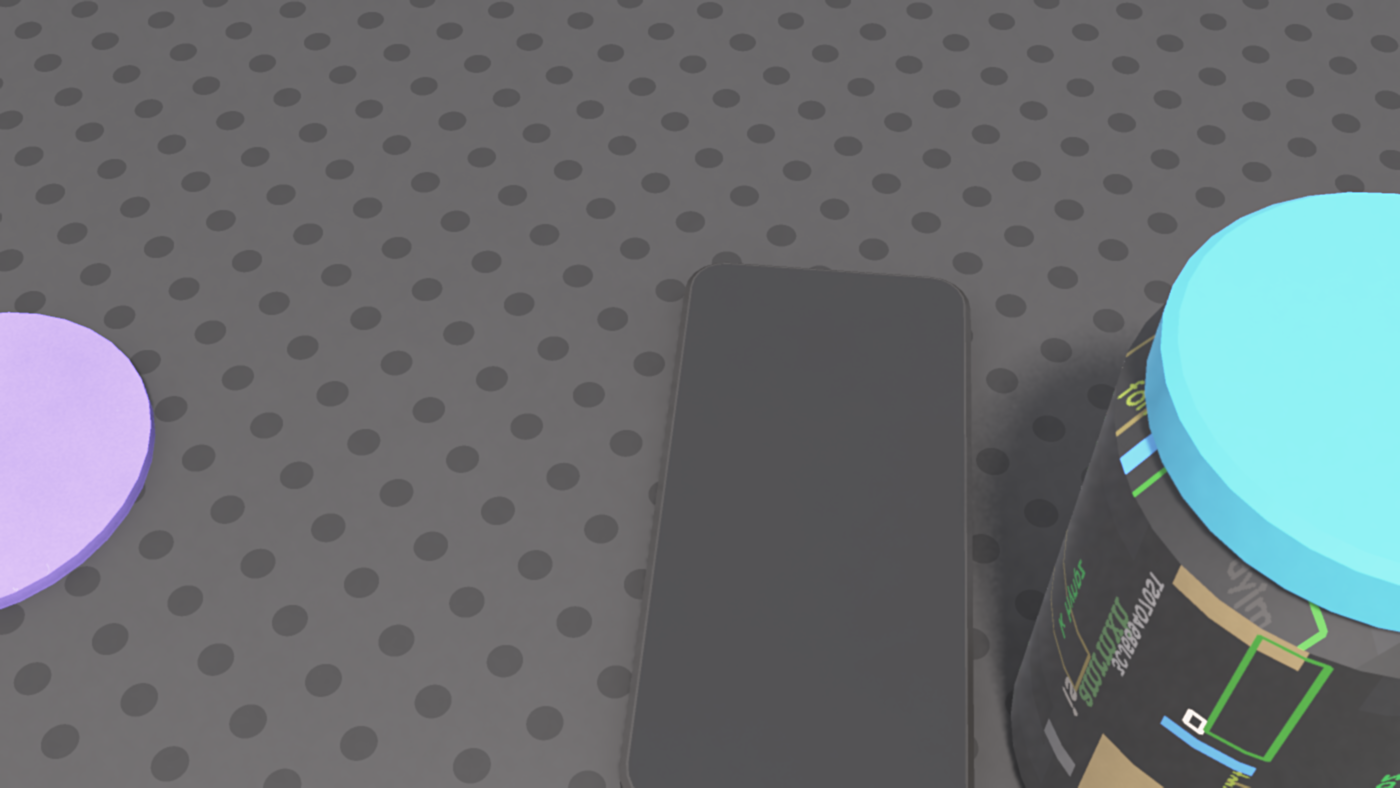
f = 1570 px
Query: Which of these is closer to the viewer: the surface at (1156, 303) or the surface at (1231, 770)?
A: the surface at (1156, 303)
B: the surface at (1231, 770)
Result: B
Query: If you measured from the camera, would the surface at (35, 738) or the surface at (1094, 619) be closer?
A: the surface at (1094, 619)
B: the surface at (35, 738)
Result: A
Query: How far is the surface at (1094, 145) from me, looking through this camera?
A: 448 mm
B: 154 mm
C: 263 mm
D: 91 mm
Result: A
